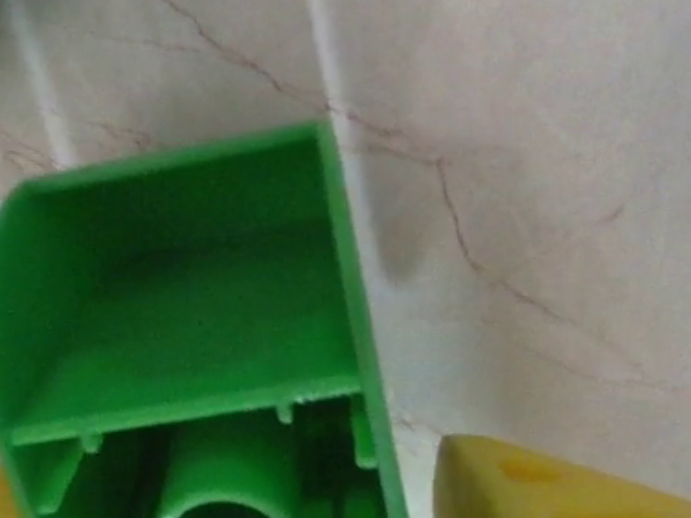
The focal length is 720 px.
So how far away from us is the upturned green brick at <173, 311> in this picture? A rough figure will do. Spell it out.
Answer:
three inches
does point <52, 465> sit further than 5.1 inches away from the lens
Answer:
no
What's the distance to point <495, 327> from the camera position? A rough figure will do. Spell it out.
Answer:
four inches
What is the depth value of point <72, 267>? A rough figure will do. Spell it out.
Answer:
three inches
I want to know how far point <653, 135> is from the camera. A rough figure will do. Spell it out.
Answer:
four inches
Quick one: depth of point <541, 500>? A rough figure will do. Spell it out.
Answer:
three inches
